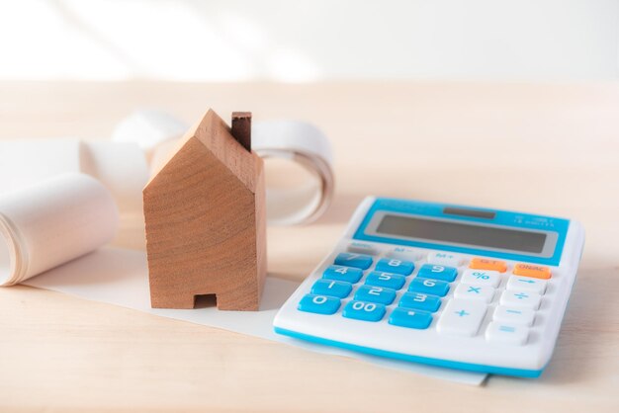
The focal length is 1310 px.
Need the number key @ (375,294)'s length. Use centimetres. Number only.
1.6
How wide must the gripper open to fit around the wooden house model @ (209,218)? Use centimetres. Number only.
5.0
How far into the scene is the calculator @ (443,286), counting from the camera? Use centimetres. Number only.
54.3
How long is the wooden house model @ (209,218) in actual size? Use centimetres. Number only.
8.0
Looking at this photo, what's the depth of the number key @ (375,294)? Use centimetres. Number only.
53.6
